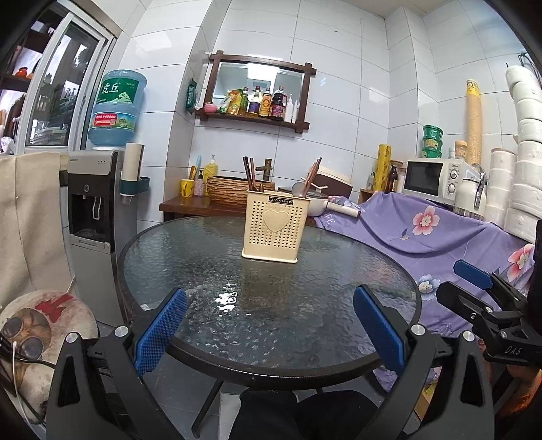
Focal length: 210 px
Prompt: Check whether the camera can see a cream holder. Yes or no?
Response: Yes.

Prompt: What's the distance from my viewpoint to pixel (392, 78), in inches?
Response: 48.2 in.

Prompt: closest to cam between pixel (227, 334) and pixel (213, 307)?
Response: Pixel (227, 334).

